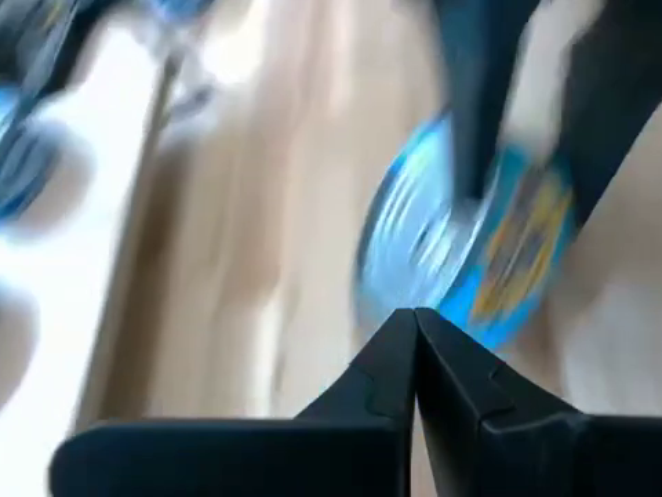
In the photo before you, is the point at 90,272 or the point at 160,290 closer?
the point at 90,272

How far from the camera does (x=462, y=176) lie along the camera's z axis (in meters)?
0.13

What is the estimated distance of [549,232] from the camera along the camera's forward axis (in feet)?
0.42

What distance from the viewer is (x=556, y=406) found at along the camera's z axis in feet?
0.19

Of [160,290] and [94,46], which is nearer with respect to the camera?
[160,290]

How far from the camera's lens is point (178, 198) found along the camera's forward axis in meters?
0.32

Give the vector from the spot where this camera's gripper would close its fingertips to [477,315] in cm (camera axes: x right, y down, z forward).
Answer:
(2.3, 0.0, 2.4)

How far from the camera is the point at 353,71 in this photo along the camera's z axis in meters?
0.29

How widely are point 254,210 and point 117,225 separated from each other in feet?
0.24

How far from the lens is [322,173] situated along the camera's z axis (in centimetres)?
26.4

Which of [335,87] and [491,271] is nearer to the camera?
[491,271]

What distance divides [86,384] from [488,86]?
21.7cm

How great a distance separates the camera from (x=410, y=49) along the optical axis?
10.71 inches

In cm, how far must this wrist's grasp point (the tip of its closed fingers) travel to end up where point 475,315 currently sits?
3.3

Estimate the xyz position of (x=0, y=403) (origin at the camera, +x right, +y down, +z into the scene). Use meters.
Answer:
(-0.166, 0.079, 0.242)

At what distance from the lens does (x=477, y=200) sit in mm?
129

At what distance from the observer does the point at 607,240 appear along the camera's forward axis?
0.560 ft

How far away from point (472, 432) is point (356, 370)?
2.0cm

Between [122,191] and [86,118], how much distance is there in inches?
3.86

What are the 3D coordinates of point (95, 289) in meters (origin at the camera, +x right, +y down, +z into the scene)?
(-0.122, 0.021, 0.246)

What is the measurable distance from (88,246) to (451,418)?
250 mm

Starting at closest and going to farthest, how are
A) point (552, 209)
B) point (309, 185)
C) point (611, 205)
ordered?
point (552, 209), point (611, 205), point (309, 185)

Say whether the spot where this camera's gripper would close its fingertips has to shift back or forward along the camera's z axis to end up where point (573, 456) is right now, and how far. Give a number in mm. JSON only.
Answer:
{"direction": "back", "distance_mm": 72}

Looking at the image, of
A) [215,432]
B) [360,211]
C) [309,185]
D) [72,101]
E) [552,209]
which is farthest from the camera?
[72,101]

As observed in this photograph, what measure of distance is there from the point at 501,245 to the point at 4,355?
267 millimetres

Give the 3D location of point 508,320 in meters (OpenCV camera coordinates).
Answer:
(0.055, 0.022, 0.133)

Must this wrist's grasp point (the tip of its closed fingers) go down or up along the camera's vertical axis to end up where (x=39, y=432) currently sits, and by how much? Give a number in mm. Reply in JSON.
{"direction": "down", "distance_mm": 65}
